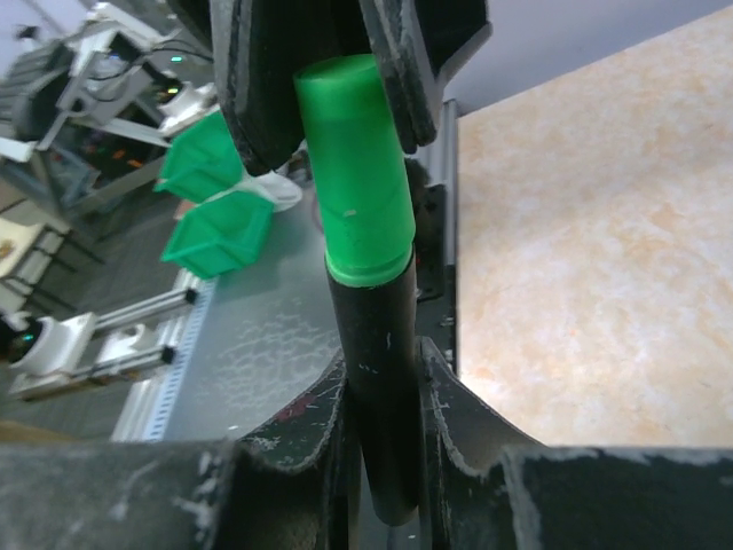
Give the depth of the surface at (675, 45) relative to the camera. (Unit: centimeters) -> Looks like 63.5 cm.
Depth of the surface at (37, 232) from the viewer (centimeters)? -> About 324.8 cm from the camera.
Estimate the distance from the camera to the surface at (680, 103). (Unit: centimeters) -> The camera is 57.5 cm from the surface at (680, 103).
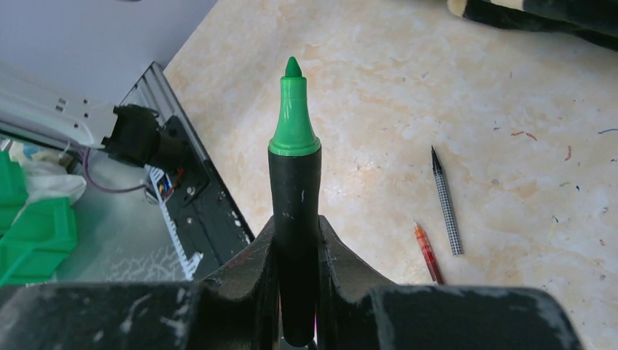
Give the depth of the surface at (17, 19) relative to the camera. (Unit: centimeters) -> Looks like 57.0 cm.
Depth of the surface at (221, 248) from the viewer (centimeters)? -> About 47.3 cm from the camera.
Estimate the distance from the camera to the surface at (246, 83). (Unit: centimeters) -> The camera is 55.0 cm from the surface at (246, 83).
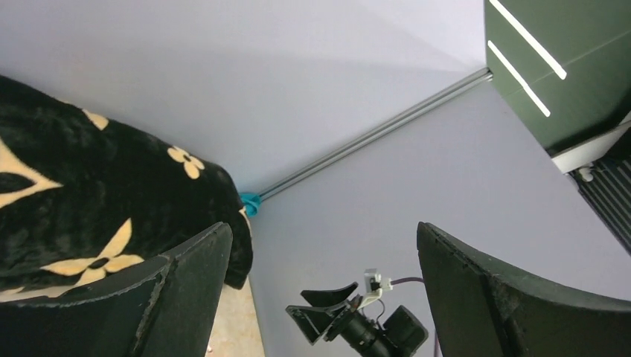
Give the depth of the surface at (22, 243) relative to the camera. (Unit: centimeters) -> Looks like 42.1 cm.
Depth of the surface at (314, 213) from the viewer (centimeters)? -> About 109.2 cm from the camera.
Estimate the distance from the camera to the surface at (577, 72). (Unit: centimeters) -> The camera is 166.1 cm from the surface at (577, 72).
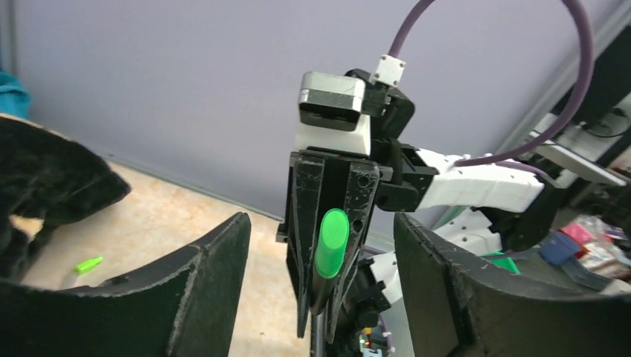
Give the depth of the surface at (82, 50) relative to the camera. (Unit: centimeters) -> Looks like 62.8 cm.
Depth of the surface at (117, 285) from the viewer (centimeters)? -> About 6.7 cm from the camera.
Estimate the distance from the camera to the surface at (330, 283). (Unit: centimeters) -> The camera is 20.3 cm from the surface at (330, 283).
